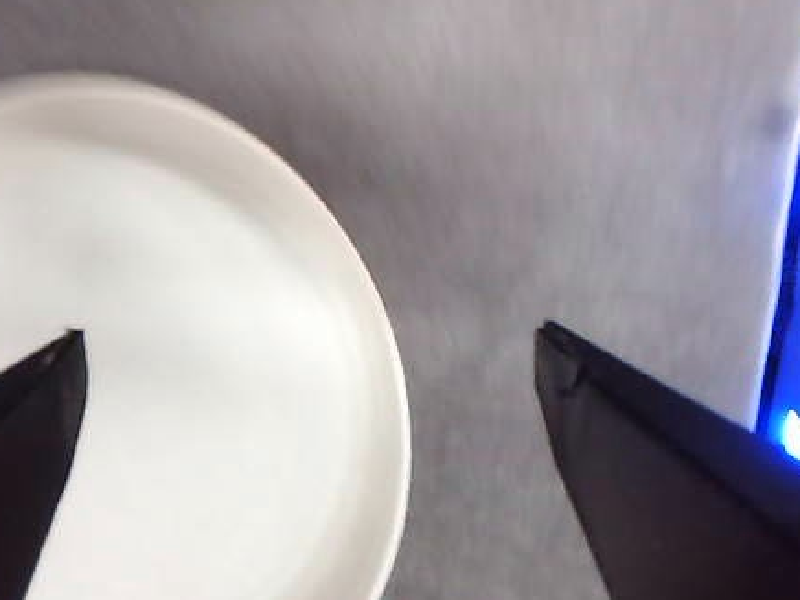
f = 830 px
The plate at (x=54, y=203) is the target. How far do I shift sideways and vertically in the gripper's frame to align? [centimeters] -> 8.4 cm to the left, 2.9 cm down.
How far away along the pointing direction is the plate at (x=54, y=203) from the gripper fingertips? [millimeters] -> 138 mm.
